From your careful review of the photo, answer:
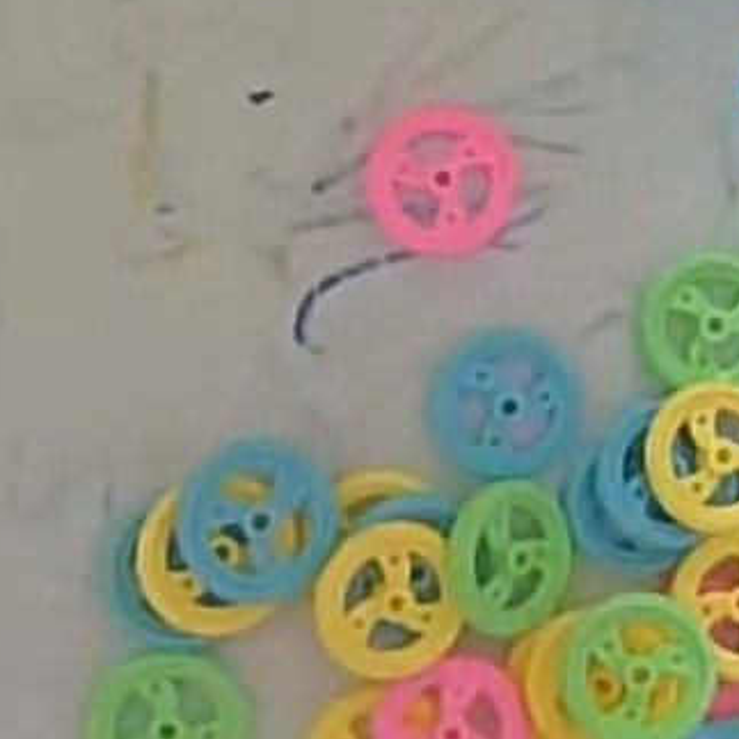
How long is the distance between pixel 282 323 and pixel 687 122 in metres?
0.092

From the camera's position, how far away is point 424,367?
33.2 cm

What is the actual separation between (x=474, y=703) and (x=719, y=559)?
0.056m

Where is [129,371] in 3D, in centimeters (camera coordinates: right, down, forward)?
(-4.7, 0.0, 33.2)

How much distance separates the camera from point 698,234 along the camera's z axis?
334 mm

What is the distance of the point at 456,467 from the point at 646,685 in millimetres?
56

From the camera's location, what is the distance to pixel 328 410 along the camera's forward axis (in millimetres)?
333

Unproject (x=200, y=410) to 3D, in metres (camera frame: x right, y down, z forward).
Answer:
(-0.033, 0.008, 0.334)

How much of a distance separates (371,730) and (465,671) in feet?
0.071

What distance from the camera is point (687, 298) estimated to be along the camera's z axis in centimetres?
33.1

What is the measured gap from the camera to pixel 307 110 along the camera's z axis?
0.328 metres

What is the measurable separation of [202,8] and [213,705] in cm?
13.7

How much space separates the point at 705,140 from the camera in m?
0.333

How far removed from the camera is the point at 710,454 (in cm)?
32.3

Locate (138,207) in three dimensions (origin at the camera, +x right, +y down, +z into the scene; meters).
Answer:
(-0.045, -0.032, 0.328)

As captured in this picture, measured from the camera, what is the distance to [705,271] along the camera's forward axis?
33.1 cm

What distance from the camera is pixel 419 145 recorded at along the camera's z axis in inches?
12.89

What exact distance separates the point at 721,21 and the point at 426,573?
12.7cm
